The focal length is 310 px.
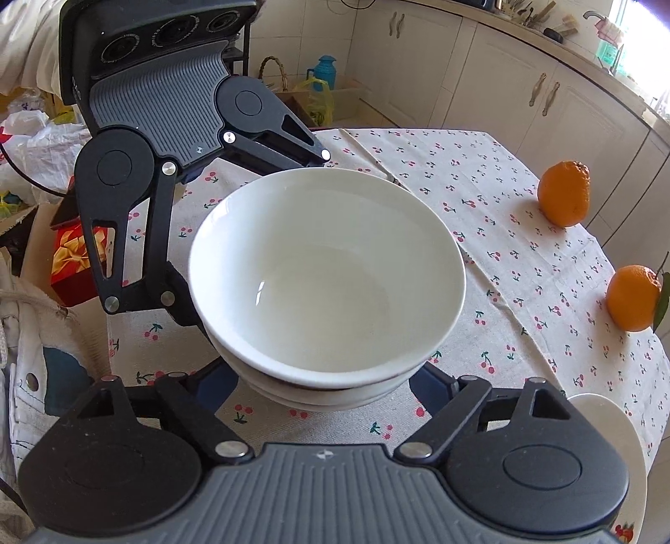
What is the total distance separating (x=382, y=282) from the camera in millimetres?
147

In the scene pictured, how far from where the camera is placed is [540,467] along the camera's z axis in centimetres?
4.2

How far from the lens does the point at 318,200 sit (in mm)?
146

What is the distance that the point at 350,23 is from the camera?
4.286 feet

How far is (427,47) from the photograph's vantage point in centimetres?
101.8

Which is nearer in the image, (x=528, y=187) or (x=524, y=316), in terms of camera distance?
(x=524, y=316)

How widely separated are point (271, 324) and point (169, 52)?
0.477 feet

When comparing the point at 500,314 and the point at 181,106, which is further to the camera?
the point at 500,314

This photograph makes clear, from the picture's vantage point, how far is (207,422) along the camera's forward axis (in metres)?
0.066

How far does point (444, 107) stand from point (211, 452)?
1.438 meters

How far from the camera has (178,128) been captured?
131mm

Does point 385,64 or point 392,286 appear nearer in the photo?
point 392,286

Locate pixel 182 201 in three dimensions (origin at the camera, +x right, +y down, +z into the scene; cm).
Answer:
(-12.9, -7.9, 25.8)

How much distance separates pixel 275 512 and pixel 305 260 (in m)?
0.128

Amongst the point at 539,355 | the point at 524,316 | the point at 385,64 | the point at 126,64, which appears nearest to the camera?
the point at 126,64

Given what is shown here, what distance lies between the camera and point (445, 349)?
20.8cm

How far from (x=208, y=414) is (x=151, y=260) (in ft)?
0.287

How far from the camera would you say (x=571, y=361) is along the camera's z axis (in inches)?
8.50

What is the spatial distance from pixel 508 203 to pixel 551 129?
77.1cm

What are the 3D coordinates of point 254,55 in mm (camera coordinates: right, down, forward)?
(-371, -1243, 1297)

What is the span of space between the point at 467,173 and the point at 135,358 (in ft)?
1.342

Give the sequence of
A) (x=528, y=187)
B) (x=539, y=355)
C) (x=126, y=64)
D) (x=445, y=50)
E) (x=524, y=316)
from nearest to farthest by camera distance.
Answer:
(x=126, y=64)
(x=539, y=355)
(x=524, y=316)
(x=528, y=187)
(x=445, y=50)

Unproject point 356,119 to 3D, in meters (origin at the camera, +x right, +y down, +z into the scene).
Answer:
(0.185, -0.973, 1.609)
